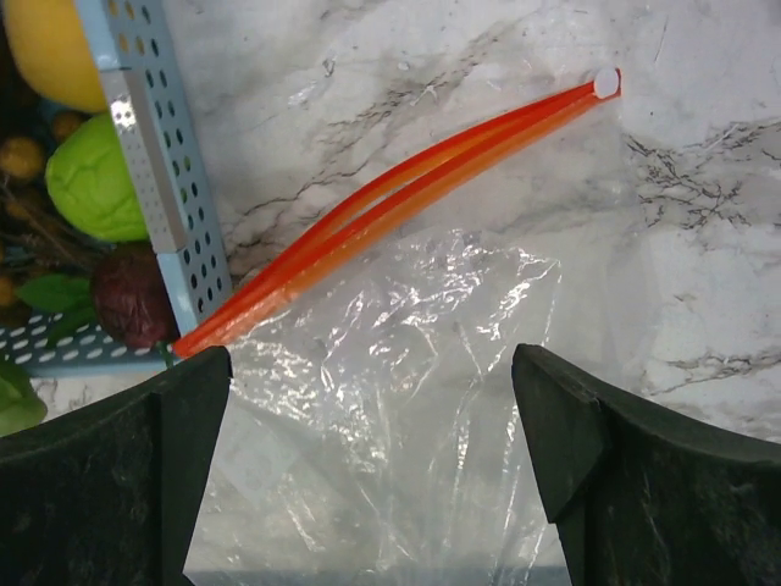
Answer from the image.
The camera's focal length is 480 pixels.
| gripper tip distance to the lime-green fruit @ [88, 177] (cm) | 18 |
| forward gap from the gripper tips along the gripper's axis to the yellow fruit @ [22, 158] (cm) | 13 |
